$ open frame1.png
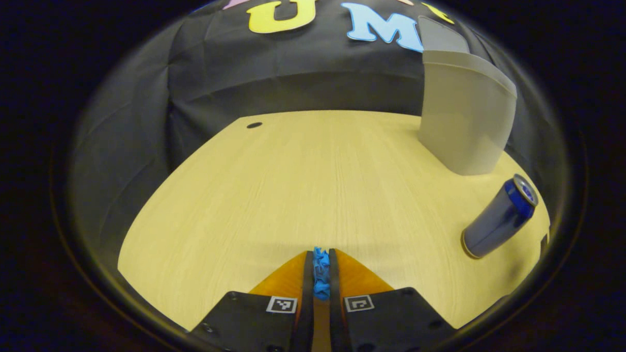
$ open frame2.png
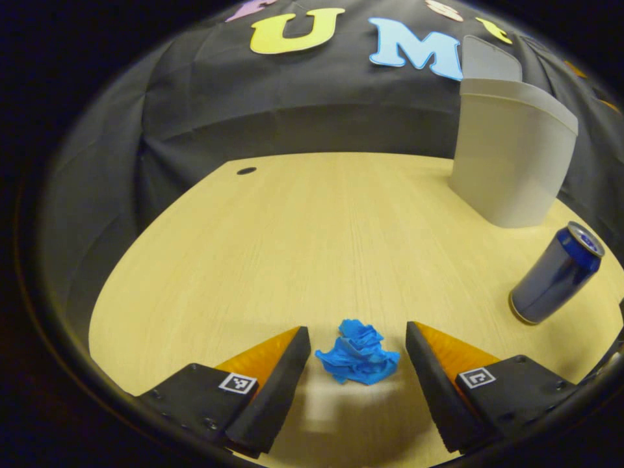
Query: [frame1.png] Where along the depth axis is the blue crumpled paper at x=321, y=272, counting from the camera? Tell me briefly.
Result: That's 4.0 in.
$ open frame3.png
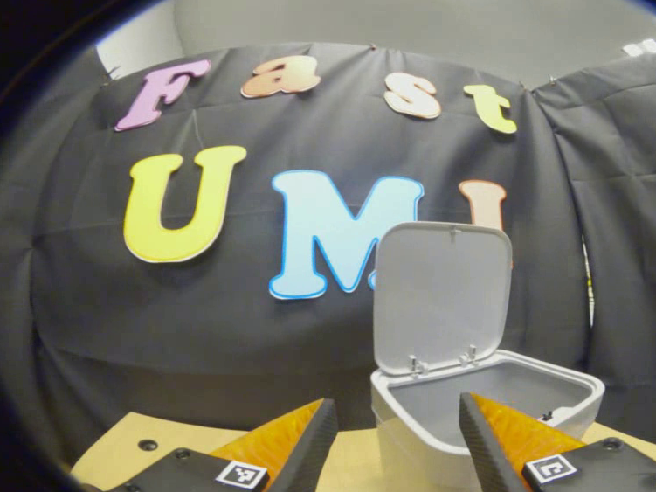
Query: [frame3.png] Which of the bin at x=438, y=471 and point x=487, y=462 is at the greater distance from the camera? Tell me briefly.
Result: The bin at x=438, y=471 is further.
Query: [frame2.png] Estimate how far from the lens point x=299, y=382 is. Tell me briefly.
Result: Roughly 4.4 in.
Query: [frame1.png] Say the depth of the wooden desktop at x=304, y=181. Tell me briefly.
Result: 9.7 in from the camera.
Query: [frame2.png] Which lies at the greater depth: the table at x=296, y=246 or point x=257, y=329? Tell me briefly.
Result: The table at x=296, y=246.
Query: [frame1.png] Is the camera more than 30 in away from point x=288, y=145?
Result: no
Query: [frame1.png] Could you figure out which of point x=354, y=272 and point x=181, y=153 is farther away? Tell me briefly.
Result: Probably point x=181, y=153.
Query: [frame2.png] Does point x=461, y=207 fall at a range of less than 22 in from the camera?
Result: yes
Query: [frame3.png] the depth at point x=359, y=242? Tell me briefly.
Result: Somewhere near 24.3 in.
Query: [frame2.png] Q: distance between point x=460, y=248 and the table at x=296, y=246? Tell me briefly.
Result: approx 7.9 in
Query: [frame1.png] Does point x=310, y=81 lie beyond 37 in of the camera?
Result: no
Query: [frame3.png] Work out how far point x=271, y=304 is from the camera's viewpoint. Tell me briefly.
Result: About 22.4 in.
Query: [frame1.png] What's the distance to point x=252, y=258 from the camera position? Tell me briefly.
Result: The depth is 5.6 in.
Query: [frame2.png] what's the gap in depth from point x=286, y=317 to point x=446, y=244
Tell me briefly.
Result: Looks like 2.1 in.
